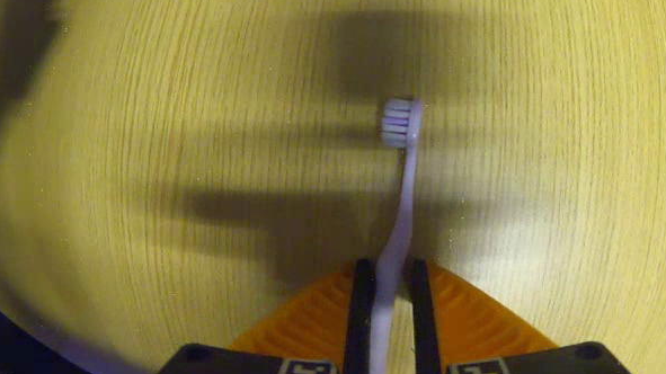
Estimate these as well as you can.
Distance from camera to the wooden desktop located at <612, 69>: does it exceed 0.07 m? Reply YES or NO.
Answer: YES
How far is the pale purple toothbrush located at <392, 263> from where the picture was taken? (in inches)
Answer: roughly 5.9 in
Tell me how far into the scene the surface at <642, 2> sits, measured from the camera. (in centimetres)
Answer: roughly 11.3 cm
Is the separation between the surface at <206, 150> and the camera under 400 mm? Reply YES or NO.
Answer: YES
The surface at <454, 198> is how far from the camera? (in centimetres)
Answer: roughly 14.6 cm
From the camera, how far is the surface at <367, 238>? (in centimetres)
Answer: roughly 15.6 cm
